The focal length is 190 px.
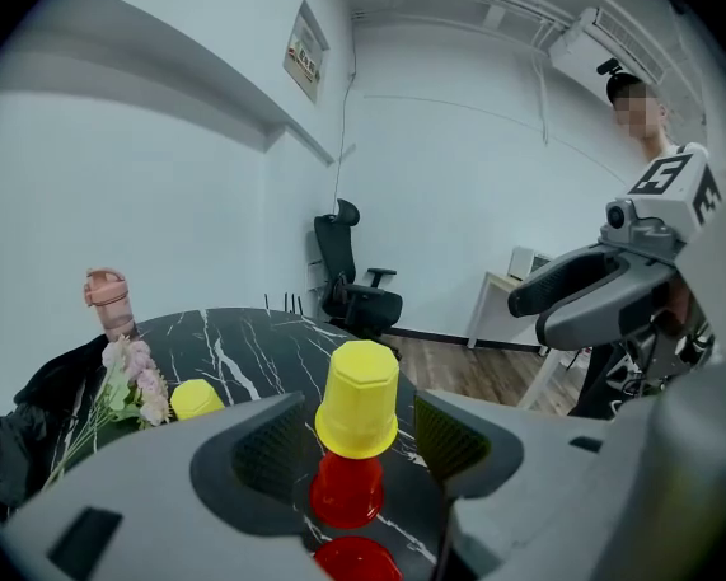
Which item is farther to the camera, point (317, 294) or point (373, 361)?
point (317, 294)

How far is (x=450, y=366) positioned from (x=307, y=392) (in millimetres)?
1458

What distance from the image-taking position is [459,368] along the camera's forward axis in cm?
139.0

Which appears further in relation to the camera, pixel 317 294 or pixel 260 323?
pixel 317 294

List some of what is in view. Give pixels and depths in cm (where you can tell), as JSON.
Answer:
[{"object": "yellow cup", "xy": [356, 397], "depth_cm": 10.9}, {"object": "red cup", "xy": [347, 490]}]

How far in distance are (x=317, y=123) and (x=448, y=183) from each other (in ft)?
3.413

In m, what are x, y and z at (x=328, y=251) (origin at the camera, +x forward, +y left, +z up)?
(1.223, 0.222, 0.258)

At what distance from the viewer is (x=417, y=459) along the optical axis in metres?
0.179

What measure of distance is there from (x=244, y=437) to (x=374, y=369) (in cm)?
8.7

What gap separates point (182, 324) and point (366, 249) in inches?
54.34

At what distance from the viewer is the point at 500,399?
3.481 feet

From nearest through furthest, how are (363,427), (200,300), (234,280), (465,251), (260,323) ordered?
(363,427)
(260,323)
(200,300)
(234,280)
(465,251)

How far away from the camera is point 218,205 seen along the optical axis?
615 millimetres

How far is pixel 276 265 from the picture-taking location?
1.003 meters

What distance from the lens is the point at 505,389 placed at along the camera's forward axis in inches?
45.27

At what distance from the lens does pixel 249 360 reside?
313 millimetres

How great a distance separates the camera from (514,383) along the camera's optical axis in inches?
47.64

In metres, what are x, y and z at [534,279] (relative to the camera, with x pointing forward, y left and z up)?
(0.132, -0.146, 0.011)
